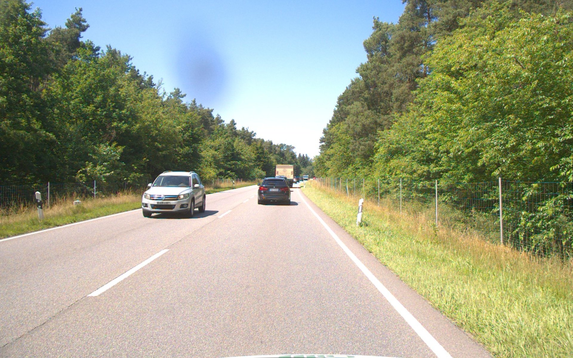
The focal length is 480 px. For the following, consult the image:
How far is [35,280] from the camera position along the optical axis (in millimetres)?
7015

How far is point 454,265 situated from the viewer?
7.97 meters

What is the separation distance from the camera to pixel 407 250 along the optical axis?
9.13 m

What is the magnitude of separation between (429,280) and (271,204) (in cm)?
2055

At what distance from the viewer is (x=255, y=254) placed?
9600 mm

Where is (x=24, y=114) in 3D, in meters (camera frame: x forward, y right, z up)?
(27.22, -15.04, 3.34)

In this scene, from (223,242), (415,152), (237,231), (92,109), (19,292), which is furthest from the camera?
(92,109)

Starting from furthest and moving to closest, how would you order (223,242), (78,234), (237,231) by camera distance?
(237,231)
(78,234)
(223,242)

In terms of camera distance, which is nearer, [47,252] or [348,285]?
[348,285]

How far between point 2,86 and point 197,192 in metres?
16.7

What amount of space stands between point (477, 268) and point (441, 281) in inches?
68.2

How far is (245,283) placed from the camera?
691 centimetres

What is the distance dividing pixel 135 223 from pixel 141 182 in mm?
22308

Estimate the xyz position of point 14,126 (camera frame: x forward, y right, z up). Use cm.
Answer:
(2805, -1613, 274)

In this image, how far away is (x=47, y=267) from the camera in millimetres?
7986

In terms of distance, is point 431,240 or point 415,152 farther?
point 415,152

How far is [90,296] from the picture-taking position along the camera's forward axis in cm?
603

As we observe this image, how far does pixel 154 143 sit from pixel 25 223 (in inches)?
1055

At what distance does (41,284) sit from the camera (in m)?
6.72

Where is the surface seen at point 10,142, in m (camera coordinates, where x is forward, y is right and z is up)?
(24.63, -14.36, 1.64)

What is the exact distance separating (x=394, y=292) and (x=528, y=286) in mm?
1967

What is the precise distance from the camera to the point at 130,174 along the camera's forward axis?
34.9 meters
